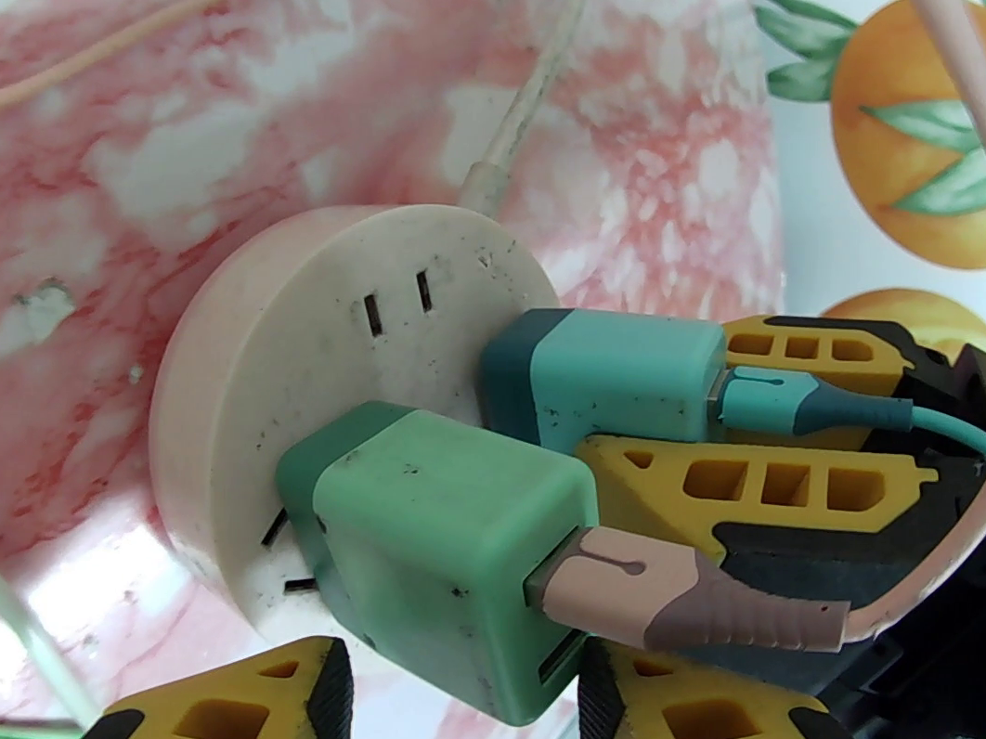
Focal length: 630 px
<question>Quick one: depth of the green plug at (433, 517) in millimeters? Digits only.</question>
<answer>75</answer>
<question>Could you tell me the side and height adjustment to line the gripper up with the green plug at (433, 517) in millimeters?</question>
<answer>2 to the right and 31 up</answer>
